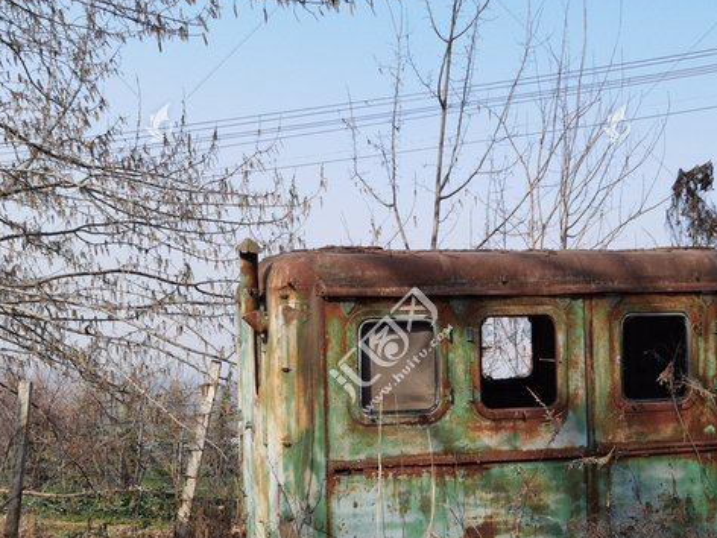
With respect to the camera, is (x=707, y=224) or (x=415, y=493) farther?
(x=707, y=224)

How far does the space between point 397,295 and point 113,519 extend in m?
7.35

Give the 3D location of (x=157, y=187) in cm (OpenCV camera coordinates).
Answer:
(-189, -75, 854)

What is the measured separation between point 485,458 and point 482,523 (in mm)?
455

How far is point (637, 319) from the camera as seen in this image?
24.7 ft

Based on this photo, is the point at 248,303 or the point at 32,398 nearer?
the point at 248,303

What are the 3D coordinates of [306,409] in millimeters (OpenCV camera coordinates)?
(-345, 937, 5818)

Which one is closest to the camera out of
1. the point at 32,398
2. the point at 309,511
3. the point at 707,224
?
the point at 309,511

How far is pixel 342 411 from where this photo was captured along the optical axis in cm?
585

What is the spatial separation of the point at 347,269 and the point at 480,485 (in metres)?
1.76

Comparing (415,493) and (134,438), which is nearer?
(415,493)

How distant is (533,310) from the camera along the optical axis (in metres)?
6.24

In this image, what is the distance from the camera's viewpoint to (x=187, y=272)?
8.56 m

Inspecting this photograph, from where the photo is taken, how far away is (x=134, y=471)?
1070cm

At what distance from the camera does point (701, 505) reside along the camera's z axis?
20.9 feet

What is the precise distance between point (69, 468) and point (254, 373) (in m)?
7.36

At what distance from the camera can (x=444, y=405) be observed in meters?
6.03

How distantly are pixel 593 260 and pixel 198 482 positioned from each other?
15.4ft

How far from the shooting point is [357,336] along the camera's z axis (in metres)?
5.96

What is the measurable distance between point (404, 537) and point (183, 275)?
3790 millimetres

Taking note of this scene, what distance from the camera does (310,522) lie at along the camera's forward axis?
574 cm

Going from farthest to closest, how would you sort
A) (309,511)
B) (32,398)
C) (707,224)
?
(707,224) > (32,398) > (309,511)

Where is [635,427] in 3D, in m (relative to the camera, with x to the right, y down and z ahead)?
(2.03, 1.17, 6.34)
